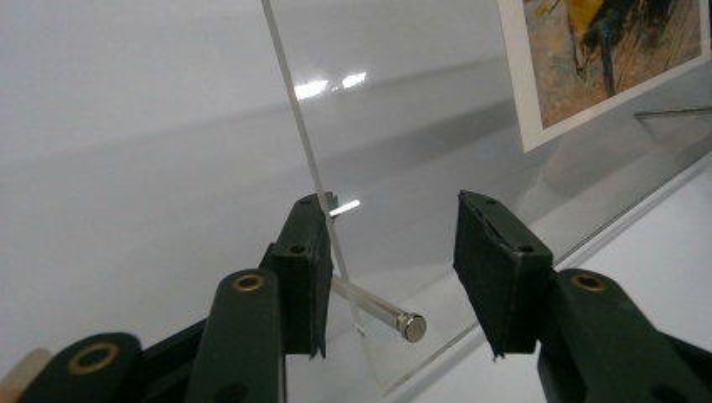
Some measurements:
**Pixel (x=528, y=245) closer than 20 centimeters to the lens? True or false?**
True

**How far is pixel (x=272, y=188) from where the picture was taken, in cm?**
~17.8 centimeters

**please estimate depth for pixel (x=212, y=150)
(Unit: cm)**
~18.4 centimeters

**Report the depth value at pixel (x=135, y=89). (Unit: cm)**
~19.6 centimeters

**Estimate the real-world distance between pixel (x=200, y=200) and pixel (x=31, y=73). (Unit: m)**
~0.119 meters

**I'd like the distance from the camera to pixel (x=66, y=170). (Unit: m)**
~0.159 meters

